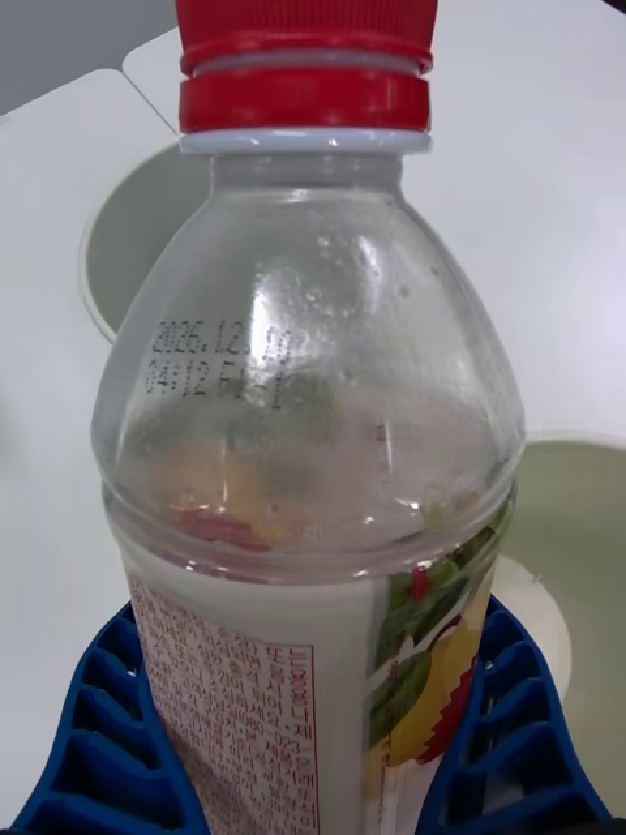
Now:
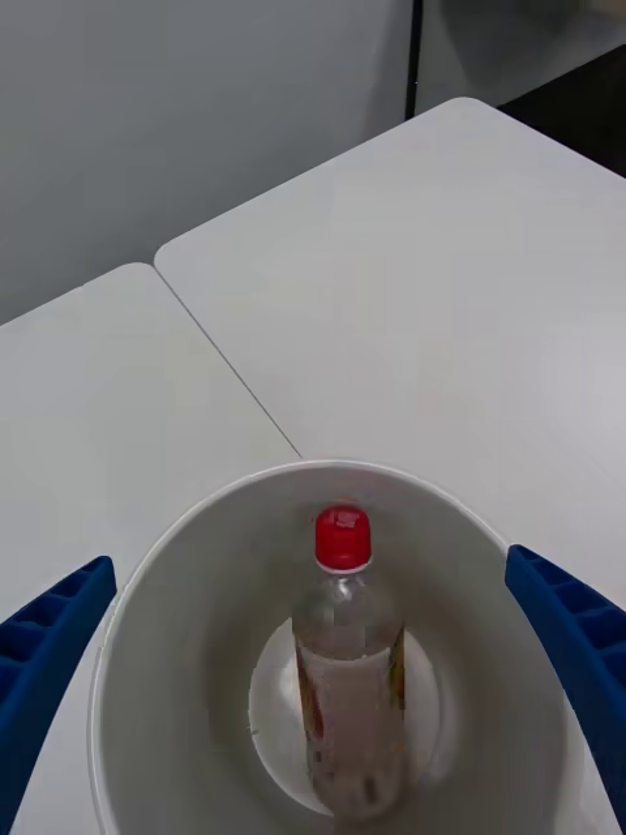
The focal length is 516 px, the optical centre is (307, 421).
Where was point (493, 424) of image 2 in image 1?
[421, 195]
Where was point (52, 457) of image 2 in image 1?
[40, 230]
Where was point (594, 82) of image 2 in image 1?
out of view
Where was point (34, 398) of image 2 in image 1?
[19, 185]
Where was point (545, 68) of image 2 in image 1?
out of view
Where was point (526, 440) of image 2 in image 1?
[447, 206]
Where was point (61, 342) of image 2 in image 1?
[40, 139]
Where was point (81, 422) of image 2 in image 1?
[63, 202]
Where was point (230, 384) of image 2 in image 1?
hidden
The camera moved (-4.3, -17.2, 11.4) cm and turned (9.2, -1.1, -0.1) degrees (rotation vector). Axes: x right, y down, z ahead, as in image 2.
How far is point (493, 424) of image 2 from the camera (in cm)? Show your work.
Same point in image 1: (421, 195)
Lens distortion: small
Corrected for the turn = (421, 195) rotated by (-9.2, 1.1, 0.1) degrees = (425, 287)
Shift in y = 287 - 424 = -137 px
Pixels from centre = 287 - 421 = -134 px
Depth = (focal length · move down - pixels from centre · move ahead) / shift = (516 · (-17.2) - (-134) · 11.4) / (-137) = (-8875.2 - (-1527.6)) / (-137) = -7347.6 / (-137) = 53.6 cm
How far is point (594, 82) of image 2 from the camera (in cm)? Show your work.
Same point in image 1: out of view, so can't triangulate
Depth ≈ 211.8 cm
